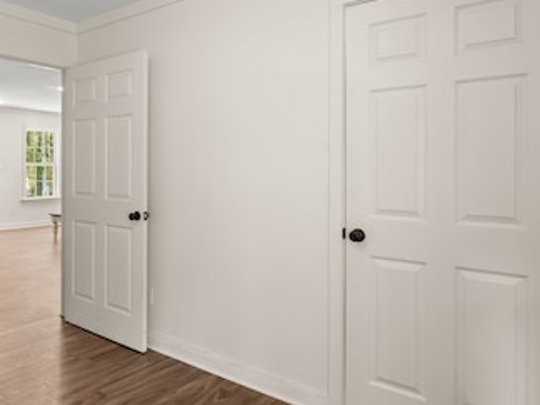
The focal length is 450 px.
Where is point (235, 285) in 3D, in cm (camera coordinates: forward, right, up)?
(296, -24, -52)

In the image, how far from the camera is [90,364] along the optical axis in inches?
118

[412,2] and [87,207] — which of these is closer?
[412,2]

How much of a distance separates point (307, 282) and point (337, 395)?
0.58 meters

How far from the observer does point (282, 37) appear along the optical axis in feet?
8.65

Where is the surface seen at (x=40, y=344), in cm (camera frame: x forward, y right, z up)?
(321, -171, -105)

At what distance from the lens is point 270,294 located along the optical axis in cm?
282

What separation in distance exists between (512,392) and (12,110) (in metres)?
9.26

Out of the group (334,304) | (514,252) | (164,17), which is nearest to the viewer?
(514,252)

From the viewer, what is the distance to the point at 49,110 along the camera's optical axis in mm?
9046

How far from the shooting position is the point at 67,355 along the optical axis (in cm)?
307

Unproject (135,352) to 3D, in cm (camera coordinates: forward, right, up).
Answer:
(327, -99, -107)

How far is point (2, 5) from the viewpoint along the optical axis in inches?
117

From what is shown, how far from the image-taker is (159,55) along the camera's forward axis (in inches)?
124

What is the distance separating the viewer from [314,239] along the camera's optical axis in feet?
8.65

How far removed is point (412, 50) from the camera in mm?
2302

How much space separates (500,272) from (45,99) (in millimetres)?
7752

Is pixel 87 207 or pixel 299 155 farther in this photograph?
pixel 87 207

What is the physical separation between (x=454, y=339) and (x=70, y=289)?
9.20 ft

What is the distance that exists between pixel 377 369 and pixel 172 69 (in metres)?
2.22

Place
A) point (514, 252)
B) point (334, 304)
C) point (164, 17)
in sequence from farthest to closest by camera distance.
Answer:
point (164, 17) → point (334, 304) → point (514, 252)

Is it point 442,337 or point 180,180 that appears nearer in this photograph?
point 442,337

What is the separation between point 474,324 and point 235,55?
1.89m
